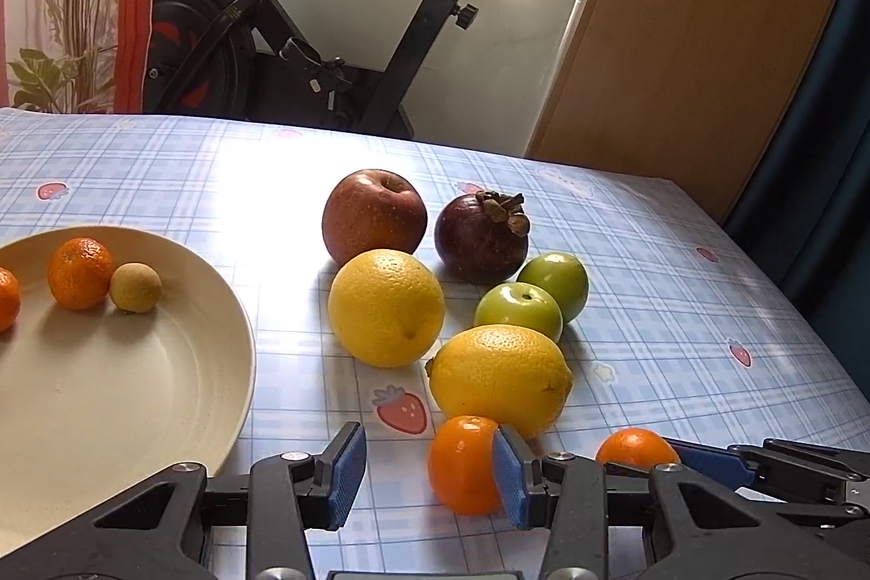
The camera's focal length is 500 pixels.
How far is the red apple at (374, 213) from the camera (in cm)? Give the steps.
Physical size ≈ 6.1 cm
Edges: (321, 223), (424, 204)
Apparent size = √((424 − 321)² + (223 − 204)²) = 105 px
Distance from the camera = focal length × physical size ÷ apparent size = 500 × 6.1 ÷ 105 = 29.0 cm
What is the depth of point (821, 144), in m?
0.493
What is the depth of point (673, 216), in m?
0.530
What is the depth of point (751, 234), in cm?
63.0
